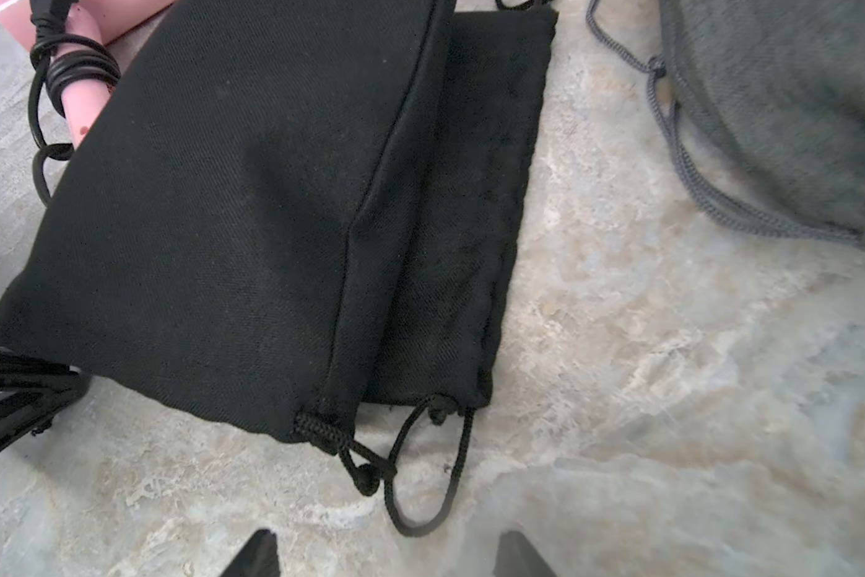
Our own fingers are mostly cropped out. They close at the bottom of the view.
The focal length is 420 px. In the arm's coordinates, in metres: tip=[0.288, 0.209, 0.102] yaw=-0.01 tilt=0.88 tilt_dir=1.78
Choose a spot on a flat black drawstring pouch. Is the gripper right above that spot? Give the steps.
Flat black drawstring pouch: at (242, 201)
Spot straight below the gripper: (449, 529)
Offset right in the image ≈ -0.070 m
Offset up in the image ≈ 0.116 m
Image right, in the arm's axes = (cos(yaw), sin(yaw)) = (cos(-0.01), sin(-0.01)) = (1.000, -0.010)
Image up, in the arm's axes = (-sin(yaw), cos(yaw)) = (0.010, 1.000)
Move = offset right × image right + offset up × image up = -0.070 × (1.000, -0.010) + 0.116 × (0.010, 1.000) = (-0.069, 0.117) m
Goal = tip + move = (0.288, 0.209) + (-0.069, 0.117) = (0.219, 0.326) m
Distance to move = √((-0.069)² + 0.117²) = 0.136 m
Lined up (within 0.02 m)? 0.136 ≥ 0.02, so no
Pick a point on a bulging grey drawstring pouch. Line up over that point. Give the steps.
Bulging grey drawstring pouch: at (852, 103)
Spot straight below the gripper: (449, 529)
Offset right in the image ≈ 0.151 m
Offset up in the image ≈ 0.129 m
Image right, in the arm's axes = (cos(yaw), sin(yaw)) = (cos(-0.01), sin(-0.01)) = (1.000, -0.010)
Image up, in the arm's axes = (-sin(yaw), cos(yaw)) = (0.010, 1.000)
Move = offset right × image right + offset up × image up = 0.151 × (1.000, -0.010) + 0.129 × (0.010, 1.000) = (0.152, 0.127) m
Goal = tip + move = (0.288, 0.209) + (0.152, 0.127) = (0.440, 0.336) m
Distance to move = √(0.152² + 0.127²) = 0.198 m
Lined up before moving (within 0.02 m)? 0.198 ≥ 0.02, so no
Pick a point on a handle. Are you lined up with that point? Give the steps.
Handle: at (80, 96)
Spot straight below the gripper: (449, 529)
Offset right in the image ≈ -0.217 m
Offset up in the image ≈ 0.231 m
Image right, in the arm's axes = (cos(yaw), sin(yaw)) = (cos(-0.01), sin(-0.01)) = (1.000, -0.010)
Image up, in the arm's axes = (-sin(yaw), cos(yaw)) = (0.010, 1.000)
Move = offset right × image right + offset up × image up = -0.217 × (1.000, -0.010) + 0.231 × (0.010, 1.000) = (-0.215, 0.233) m
Goal = tip + move = (0.288, 0.209) + (-0.215, 0.233) = (0.073, 0.442) m
Distance to move = √((-0.215)² + 0.233²) = 0.317 m
Lined up (within 0.02 m)? 0.317 ≥ 0.02, so no
